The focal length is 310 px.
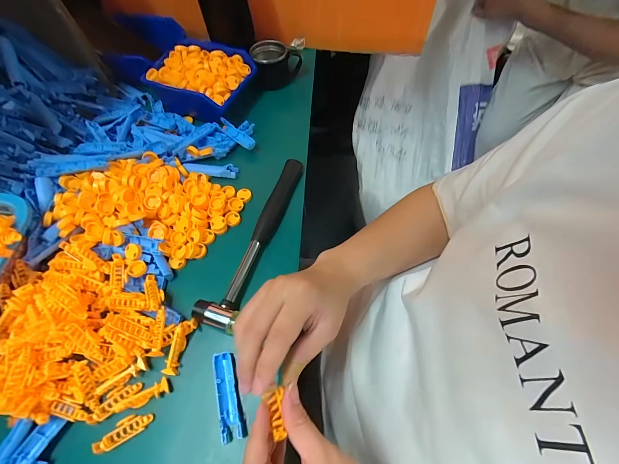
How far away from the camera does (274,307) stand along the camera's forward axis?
0.25m

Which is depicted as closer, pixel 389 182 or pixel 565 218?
pixel 565 218

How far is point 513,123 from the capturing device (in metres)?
0.81

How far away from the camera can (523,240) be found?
0.23 m

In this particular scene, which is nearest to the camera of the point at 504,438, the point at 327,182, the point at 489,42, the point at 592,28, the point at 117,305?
the point at 504,438

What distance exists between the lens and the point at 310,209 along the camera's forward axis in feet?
3.89

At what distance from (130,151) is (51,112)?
15.6 centimetres

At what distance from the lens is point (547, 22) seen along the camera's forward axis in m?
0.61

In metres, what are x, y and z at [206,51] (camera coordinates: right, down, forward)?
(-0.164, -0.288, 0.487)

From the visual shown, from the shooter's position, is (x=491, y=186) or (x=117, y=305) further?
(x=117, y=305)

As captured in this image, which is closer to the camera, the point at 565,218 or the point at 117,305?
the point at 565,218

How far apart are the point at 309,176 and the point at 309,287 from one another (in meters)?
1.05

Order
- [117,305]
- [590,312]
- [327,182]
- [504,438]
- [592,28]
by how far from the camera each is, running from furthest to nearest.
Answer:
[327,182] > [592,28] > [117,305] > [504,438] > [590,312]

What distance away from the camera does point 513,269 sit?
22.1cm

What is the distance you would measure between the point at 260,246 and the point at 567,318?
0.924ft

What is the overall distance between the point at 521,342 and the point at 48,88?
669mm

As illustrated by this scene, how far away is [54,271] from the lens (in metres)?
0.34

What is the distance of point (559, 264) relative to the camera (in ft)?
0.64

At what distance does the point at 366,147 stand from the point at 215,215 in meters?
0.55

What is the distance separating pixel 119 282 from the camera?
33.8 centimetres

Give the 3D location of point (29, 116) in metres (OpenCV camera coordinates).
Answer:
(-0.411, -0.169, 0.449)

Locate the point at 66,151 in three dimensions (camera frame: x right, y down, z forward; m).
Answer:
(-0.346, -0.114, 0.436)

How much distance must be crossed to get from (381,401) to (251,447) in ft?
0.48
